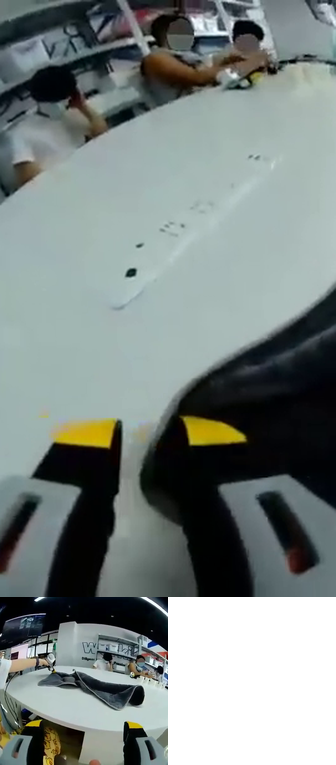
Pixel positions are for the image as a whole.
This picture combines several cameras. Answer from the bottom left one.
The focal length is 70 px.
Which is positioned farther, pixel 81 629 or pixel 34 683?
pixel 81 629

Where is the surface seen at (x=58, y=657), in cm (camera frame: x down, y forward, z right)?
(-106.4, 302.7, -113.4)

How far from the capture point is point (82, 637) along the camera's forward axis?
271.9cm

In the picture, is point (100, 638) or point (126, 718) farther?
point (100, 638)

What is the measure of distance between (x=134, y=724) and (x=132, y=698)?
0.304 meters

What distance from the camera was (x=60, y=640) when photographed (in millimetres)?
2837

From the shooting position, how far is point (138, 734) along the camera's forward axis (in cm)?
4.9

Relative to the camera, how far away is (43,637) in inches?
133.74

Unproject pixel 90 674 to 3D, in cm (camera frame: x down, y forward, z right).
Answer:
(-7.4, 84.2, 7.4)

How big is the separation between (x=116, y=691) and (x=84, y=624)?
336.3cm

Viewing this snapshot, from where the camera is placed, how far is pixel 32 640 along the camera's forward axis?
3.543 m

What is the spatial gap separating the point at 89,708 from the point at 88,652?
9.388 ft

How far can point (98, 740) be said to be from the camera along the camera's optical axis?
0.181 meters

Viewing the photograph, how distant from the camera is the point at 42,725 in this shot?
0.080m

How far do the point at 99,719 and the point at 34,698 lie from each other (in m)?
0.287

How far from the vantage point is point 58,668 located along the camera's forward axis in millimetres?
1142

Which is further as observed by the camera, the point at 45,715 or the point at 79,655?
the point at 79,655
